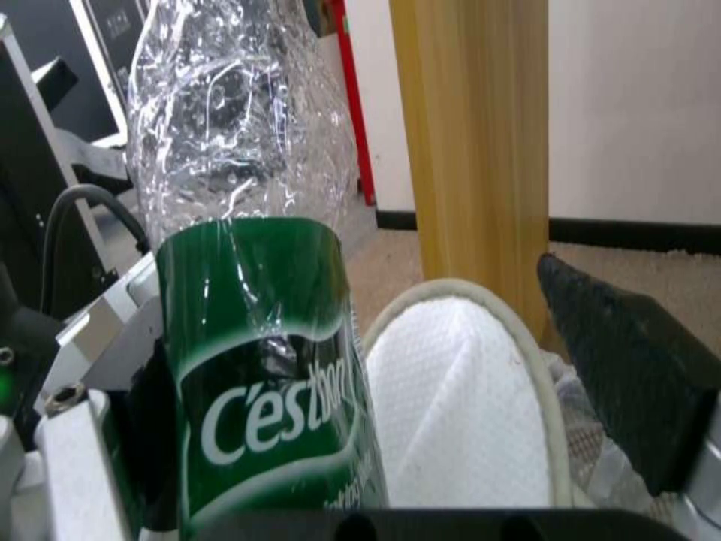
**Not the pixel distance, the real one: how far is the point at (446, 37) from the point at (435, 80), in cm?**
3 centimetres

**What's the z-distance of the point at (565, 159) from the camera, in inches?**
32 inches

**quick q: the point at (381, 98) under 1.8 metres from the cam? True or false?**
true

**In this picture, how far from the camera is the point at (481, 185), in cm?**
34 centimetres

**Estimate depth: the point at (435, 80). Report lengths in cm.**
27 centimetres

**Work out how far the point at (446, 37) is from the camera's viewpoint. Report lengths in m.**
0.27 metres

